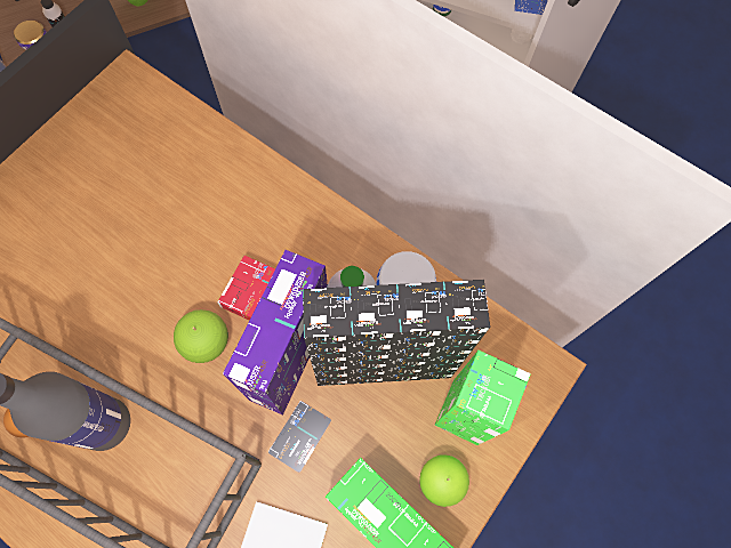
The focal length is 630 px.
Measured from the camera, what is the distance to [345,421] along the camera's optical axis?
0.912 metres

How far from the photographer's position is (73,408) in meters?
0.725

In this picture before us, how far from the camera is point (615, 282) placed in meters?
1.040

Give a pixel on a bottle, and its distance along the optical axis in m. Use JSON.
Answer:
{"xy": [58, 409], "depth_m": 0.707}

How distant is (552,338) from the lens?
1.378 m

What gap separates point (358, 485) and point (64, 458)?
0.424 m

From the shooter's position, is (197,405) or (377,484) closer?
(377,484)

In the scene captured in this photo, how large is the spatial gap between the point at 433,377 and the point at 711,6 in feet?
5.659

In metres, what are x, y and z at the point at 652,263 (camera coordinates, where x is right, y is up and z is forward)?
(0.424, 0.016, 0.933)

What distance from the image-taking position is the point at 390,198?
4.377 ft

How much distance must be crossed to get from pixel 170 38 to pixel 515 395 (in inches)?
63.23

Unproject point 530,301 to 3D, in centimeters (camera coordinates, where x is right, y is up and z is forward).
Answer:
(34.0, -5.8, 130.2)

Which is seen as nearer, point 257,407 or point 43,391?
point 43,391

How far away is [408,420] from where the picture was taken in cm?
91.4

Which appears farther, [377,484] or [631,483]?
[631,483]

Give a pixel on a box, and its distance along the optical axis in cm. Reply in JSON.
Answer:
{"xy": [276, 336], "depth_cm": 74.8}

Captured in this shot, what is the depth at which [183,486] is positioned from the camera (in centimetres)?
87.7

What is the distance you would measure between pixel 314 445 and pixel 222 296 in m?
0.258

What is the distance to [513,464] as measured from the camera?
896 millimetres
